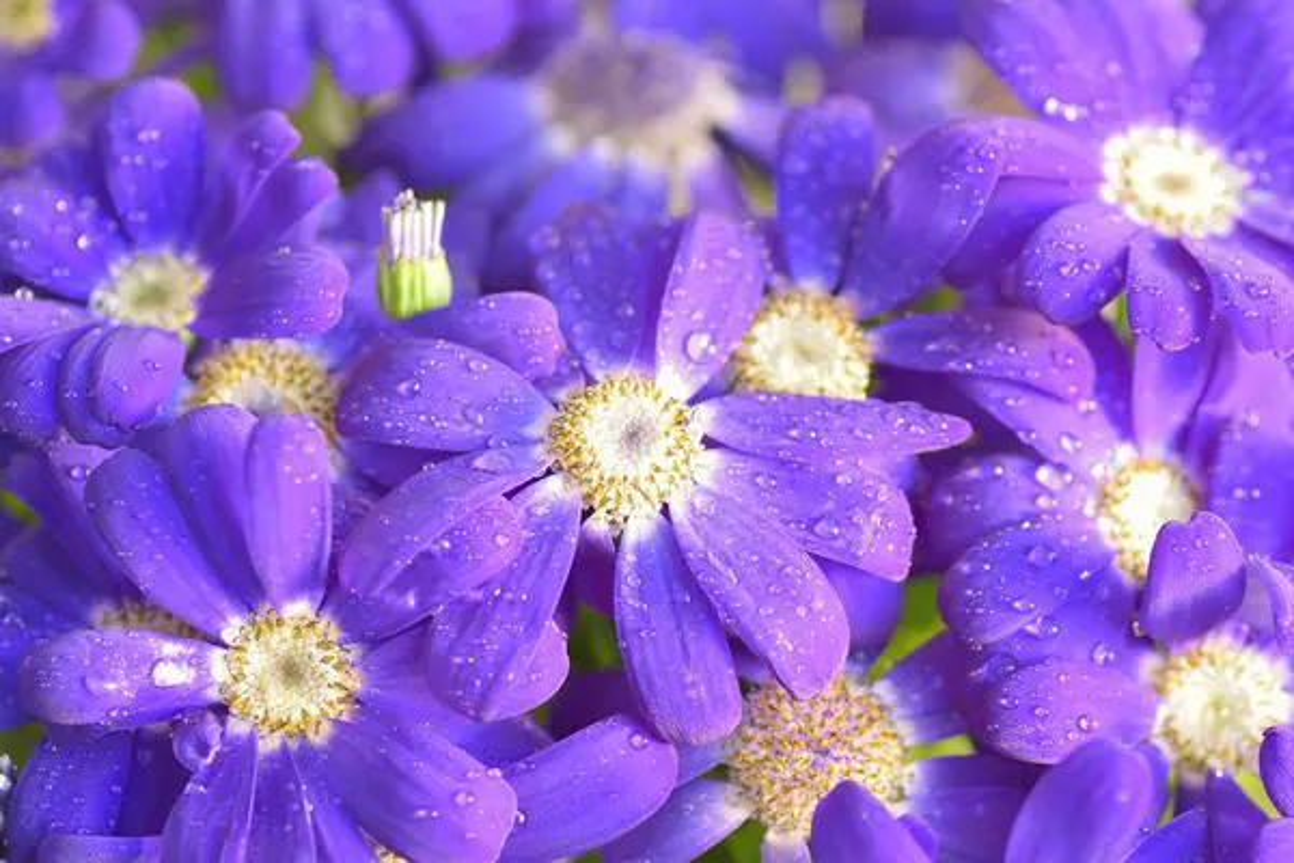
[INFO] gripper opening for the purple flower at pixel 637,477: 0.04 m.
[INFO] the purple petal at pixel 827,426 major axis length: 0.02 m.
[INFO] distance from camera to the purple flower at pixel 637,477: 0.21 m.
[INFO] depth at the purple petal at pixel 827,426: 0.21 m.
